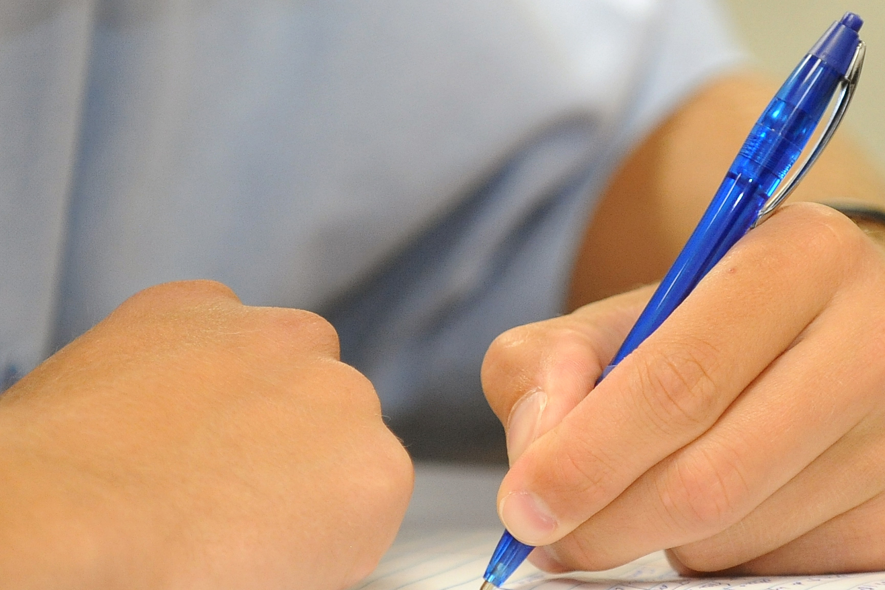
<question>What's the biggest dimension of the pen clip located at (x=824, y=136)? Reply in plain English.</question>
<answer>42 mm, roughly.</answer>
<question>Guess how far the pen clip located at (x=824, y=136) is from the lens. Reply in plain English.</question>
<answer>The depth is 267 mm.</answer>
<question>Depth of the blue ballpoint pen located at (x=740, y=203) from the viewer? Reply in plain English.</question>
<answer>Close to 266 mm.</answer>
